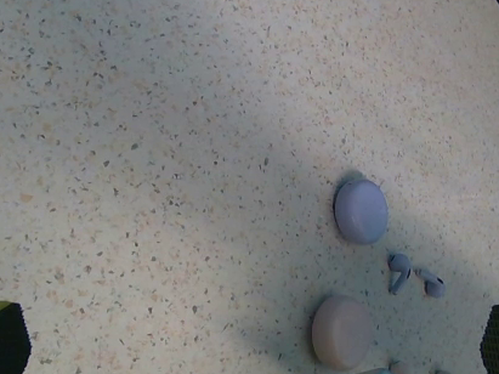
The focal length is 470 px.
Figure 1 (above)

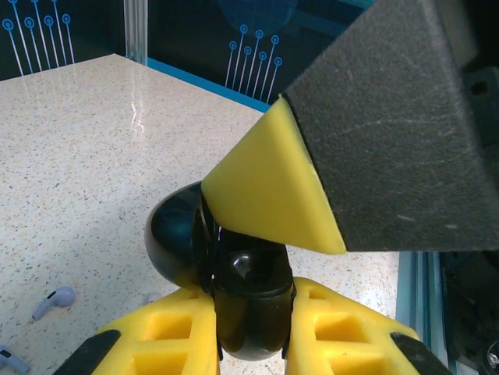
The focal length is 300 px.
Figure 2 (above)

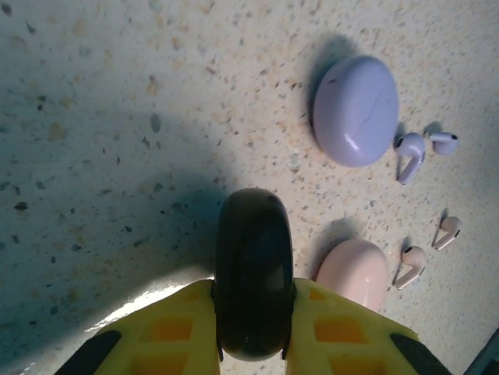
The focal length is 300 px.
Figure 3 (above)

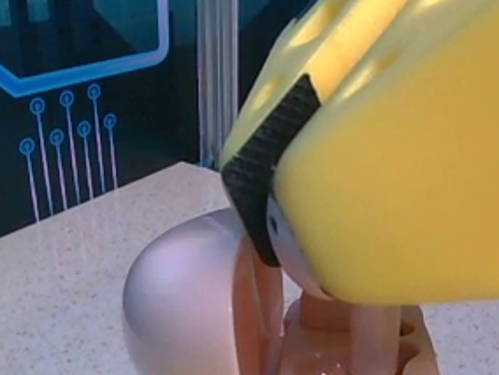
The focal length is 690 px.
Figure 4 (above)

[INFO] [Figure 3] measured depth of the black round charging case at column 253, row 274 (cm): 7
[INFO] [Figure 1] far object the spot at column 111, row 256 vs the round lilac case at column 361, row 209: round lilac case at column 361, row 209
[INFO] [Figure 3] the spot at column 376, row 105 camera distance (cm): 13
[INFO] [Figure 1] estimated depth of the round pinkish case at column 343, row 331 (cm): 32
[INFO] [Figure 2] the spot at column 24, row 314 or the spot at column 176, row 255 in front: spot at column 176, row 255
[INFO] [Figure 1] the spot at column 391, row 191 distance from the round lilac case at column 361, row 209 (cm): 7
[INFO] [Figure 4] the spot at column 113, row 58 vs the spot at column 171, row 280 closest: spot at column 171, row 280
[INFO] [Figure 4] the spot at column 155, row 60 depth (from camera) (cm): 86
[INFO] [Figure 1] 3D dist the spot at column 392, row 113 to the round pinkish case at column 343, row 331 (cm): 20
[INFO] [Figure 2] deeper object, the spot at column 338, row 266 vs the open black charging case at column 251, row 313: spot at column 338, row 266
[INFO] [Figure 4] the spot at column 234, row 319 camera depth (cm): 7
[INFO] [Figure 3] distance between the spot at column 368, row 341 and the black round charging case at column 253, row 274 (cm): 3
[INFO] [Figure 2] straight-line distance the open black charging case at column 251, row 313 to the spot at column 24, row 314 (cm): 28
